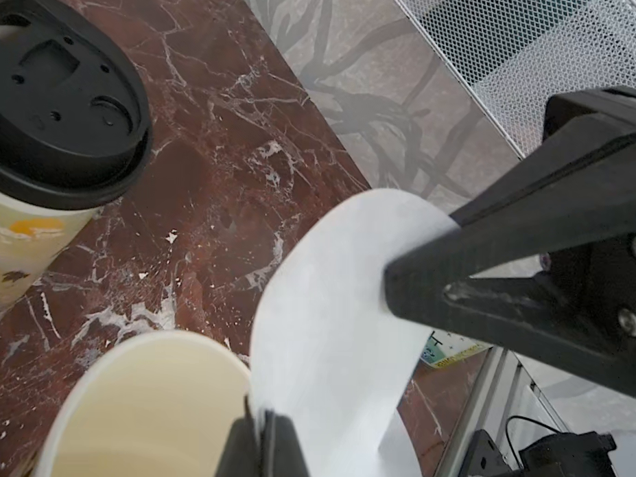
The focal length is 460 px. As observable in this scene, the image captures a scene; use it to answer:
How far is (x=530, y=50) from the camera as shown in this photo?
1.915 ft

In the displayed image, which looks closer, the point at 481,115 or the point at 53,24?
the point at 53,24

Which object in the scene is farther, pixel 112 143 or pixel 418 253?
pixel 112 143

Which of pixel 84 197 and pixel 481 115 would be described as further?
pixel 481 115

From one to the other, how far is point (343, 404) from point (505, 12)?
1.886 feet

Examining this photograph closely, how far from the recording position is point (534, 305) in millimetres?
153

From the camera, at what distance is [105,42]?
0.19 m

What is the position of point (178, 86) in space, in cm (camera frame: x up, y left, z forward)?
(17.0, 16.7, 51.9)

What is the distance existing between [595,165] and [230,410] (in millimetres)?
146

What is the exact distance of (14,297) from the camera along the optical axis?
9.11 inches

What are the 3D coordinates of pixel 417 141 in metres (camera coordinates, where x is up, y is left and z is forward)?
(0.151, -0.158, 0.768)

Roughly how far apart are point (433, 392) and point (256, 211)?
284mm

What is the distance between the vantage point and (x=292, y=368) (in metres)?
0.11

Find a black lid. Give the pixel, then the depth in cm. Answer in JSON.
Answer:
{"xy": [33, 98], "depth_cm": 14.9}

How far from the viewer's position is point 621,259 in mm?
134

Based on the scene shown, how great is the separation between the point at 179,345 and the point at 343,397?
2.50 inches

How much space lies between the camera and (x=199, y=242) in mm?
429

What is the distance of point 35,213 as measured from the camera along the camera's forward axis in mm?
166
